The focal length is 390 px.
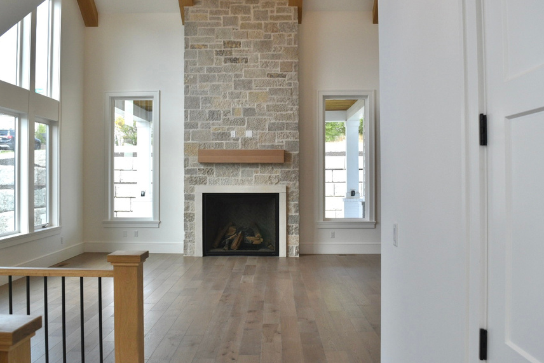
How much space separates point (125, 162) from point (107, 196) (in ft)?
2.04

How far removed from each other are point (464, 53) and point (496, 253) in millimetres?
584

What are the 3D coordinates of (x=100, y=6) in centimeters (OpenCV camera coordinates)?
(-280, -286, 633)

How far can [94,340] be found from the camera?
2979 mm

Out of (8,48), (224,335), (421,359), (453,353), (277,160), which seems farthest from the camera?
(277,160)

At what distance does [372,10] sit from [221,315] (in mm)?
5286

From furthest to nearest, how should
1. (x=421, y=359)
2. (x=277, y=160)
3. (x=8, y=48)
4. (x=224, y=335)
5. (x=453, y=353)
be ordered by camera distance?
(x=277, y=160) → (x=8, y=48) → (x=224, y=335) → (x=421, y=359) → (x=453, y=353)

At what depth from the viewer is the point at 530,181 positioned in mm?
924

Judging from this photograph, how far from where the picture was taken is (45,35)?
541cm

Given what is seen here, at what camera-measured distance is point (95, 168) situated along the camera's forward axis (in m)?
6.40

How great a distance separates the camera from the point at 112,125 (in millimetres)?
6435

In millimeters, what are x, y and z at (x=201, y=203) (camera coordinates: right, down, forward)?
(-1087, 332, 6071)

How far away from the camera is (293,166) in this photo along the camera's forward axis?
20.0 ft

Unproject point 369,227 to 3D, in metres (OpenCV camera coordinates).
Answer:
(1.60, 0.75, 6.49)

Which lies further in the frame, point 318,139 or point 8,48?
point 318,139

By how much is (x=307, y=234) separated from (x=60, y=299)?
12.2ft

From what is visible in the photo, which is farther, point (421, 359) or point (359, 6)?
point (359, 6)

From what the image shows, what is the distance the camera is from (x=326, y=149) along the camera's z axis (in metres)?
6.55

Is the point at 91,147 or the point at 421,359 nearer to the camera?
the point at 421,359

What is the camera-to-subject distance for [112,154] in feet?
21.1

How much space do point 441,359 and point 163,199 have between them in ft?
18.4

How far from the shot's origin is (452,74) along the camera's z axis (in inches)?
49.2

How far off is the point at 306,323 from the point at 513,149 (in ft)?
8.85
